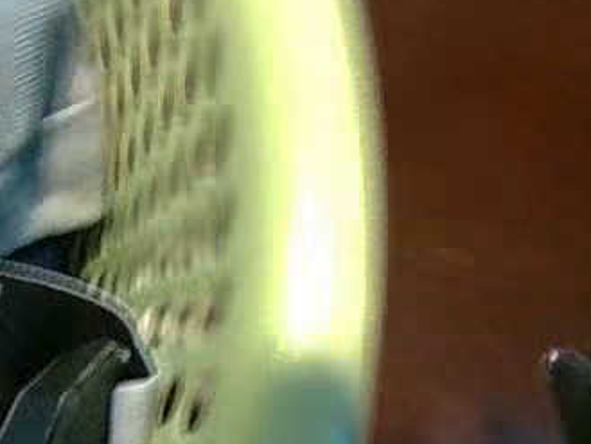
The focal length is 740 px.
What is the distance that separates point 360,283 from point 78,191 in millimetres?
85

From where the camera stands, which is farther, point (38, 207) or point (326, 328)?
point (38, 207)

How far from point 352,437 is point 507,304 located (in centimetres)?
10.0

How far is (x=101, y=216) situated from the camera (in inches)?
6.06

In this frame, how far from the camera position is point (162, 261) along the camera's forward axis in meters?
0.123

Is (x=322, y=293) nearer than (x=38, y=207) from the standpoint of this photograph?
Yes

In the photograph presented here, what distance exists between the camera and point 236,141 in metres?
0.088

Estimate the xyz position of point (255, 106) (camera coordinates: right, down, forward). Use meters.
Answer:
(-0.005, -0.013, 0.086)

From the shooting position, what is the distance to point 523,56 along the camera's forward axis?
19.2 centimetres

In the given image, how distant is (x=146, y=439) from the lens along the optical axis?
4.00 inches

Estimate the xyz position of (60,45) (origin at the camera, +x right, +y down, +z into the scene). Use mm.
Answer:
(-48, -36, 149)

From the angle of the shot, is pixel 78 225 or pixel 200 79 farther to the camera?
pixel 78 225

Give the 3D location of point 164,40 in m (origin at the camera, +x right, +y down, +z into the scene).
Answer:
(-0.022, -0.030, 0.123)

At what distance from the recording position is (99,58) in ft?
0.491

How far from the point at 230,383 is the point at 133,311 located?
0.144 ft

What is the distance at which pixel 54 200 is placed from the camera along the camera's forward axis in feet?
0.492

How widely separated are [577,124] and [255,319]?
0.133m

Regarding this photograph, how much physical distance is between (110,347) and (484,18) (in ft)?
0.462

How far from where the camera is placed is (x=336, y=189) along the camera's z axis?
3.43 inches

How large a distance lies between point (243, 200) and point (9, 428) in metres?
0.037

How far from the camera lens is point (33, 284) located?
126 mm
